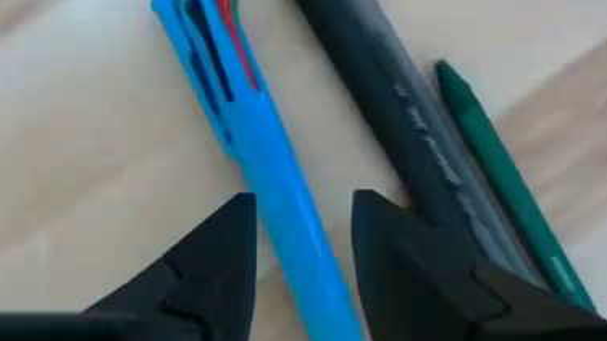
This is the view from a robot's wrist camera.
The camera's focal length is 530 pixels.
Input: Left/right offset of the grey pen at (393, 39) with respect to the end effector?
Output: right: 2.5 centimetres
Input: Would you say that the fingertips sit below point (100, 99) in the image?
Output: yes
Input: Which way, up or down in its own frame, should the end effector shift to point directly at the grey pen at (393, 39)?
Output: up
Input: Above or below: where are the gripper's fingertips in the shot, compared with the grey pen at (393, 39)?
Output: below
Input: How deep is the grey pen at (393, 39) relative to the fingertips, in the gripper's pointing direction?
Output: approx. 4.2 centimetres
